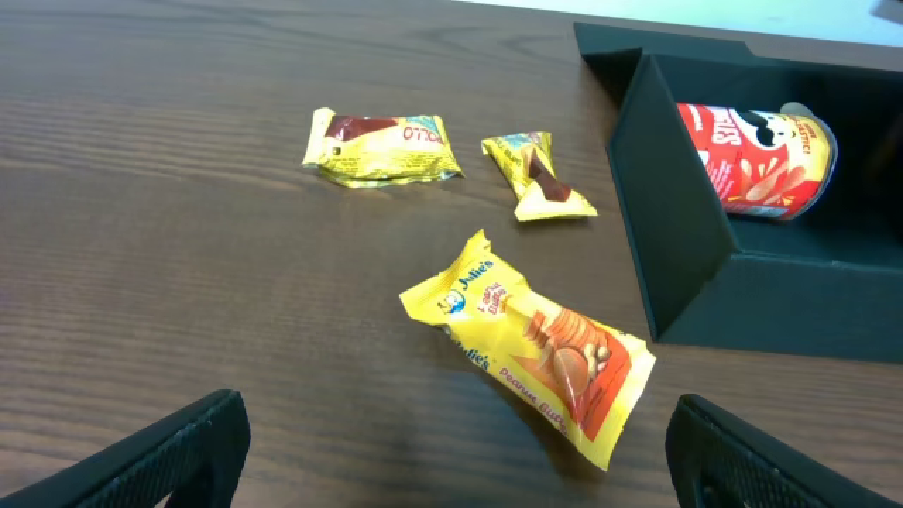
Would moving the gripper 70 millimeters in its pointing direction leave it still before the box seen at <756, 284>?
yep
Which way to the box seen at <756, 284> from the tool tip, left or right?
right
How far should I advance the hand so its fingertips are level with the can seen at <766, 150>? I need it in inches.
8 inches
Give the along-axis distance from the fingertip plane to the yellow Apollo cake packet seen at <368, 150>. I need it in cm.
23 centimeters
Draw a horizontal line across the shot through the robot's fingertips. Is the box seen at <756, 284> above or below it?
above
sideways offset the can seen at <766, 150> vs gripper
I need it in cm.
19 centimeters to the right
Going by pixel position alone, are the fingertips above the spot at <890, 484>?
yep
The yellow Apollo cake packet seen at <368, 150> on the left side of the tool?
yep
